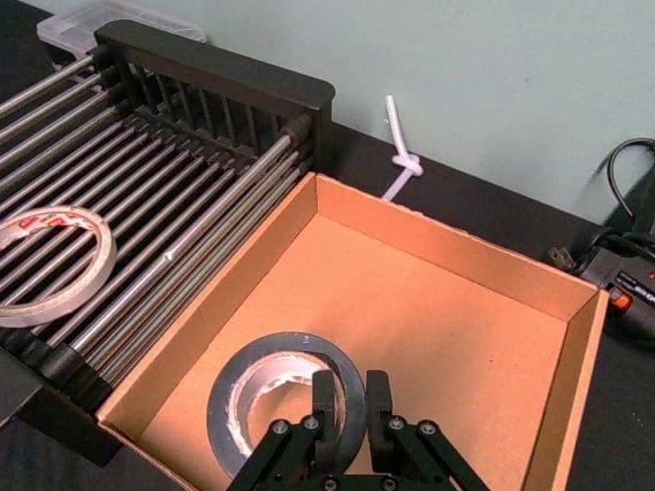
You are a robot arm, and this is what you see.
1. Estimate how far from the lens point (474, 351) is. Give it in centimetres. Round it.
27 centimetres.
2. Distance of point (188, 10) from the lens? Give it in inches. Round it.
Its depth is about 18 inches.
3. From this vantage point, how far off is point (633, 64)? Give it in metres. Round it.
0.26 metres or so.
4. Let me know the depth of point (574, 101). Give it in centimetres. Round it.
Somewhere near 29 centimetres.
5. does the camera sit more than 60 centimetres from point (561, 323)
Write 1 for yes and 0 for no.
0
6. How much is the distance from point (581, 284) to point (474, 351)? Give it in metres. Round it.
About 0.07 metres, straight-line.
